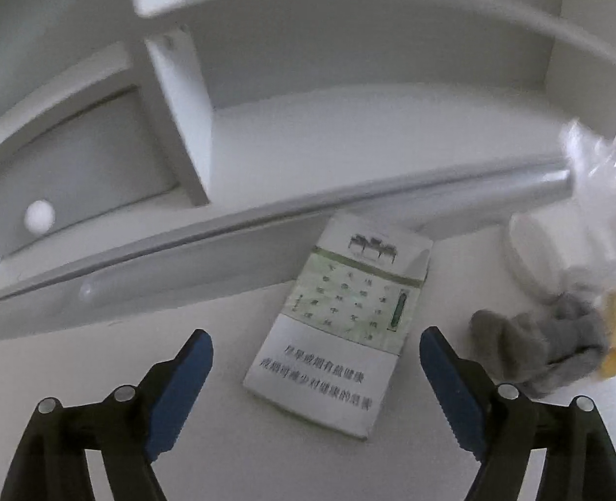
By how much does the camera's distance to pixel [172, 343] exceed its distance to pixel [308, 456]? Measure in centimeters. 3.3cm
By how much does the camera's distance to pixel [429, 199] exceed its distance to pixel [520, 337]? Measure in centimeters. 7.3cm
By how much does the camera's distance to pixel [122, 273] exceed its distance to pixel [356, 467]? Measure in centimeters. 6.3cm
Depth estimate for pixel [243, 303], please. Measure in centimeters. 14.4cm
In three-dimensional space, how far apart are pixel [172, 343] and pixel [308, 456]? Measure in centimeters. 8.3cm
